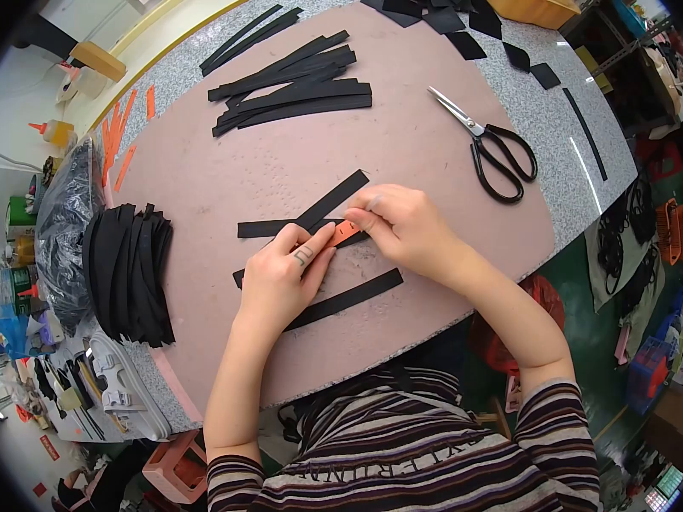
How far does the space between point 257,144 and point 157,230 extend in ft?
0.62

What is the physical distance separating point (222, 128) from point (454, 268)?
35.5cm

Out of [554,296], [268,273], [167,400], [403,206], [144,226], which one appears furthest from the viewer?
[554,296]

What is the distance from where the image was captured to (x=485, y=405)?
41.71 inches

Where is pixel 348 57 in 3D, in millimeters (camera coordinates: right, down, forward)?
(7, -284, 294)

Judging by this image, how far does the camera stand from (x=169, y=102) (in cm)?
33.0

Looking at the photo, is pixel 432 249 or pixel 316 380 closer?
pixel 432 249

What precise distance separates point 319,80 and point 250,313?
1.043 ft

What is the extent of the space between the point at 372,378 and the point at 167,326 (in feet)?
1.12

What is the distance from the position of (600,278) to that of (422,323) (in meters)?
1.59

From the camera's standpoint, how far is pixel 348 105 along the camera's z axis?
0.31 metres

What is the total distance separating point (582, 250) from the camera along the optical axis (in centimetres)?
99.2

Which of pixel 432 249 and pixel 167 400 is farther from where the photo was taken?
pixel 167 400

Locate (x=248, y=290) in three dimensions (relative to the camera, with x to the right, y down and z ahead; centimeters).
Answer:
(-10.1, 3.7, 26.9)

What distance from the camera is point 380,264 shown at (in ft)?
1.05

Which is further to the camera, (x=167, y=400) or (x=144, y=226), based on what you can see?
(x=167, y=400)

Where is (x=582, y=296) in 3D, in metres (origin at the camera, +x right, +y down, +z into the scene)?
(1.386, 0.231, 1.013)

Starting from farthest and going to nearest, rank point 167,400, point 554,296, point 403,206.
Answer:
point 554,296
point 167,400
point 403,206

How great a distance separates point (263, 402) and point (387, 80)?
512 millimetres

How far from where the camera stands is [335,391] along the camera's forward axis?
0.40 m

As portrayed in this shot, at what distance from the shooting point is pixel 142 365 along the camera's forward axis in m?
0.36

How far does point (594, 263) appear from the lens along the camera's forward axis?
977 mm

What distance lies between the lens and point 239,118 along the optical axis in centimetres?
31.7
